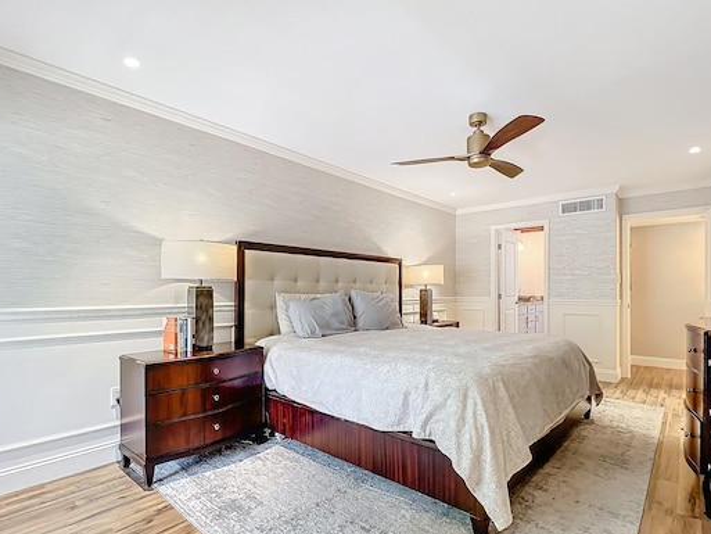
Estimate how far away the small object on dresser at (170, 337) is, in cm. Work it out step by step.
Edge pixels: (169, 316), (169, 353)
True size ≈ 25.8 cm
Size in pixels = 353 − 316 = 37 px
Focal length ≈ 380 px
Distance = focal length × true size / size in pixels = 380 × 25.8 / 37 = 265.0 cm
